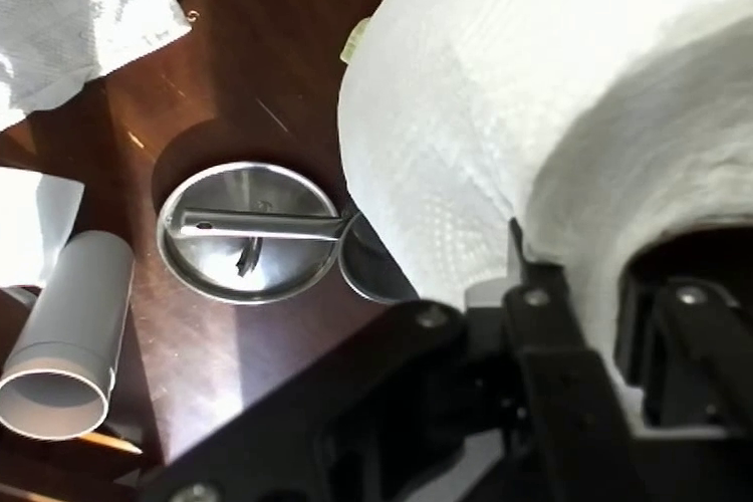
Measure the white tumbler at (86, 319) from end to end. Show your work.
Actual span ≈ 20.3 cm
Edge pixels: (33, 438), (123, 240)
Span in pixels = √((123 − 33)² + (438 − 240)²) = 217 px
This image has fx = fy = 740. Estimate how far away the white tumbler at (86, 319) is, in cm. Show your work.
Distance = focal length × actual span ÷ span in pixels = 740 × 20.3 ÷ 217 = 69.2 cm
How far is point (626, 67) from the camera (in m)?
0.122
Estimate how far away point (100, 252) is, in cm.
73.7
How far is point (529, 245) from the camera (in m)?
0.140
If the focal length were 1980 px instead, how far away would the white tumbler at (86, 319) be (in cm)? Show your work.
Distance = focal length × actual span ÷ span in pixels = 1980 × 20.3 ÷ 217 = 185.2 cm
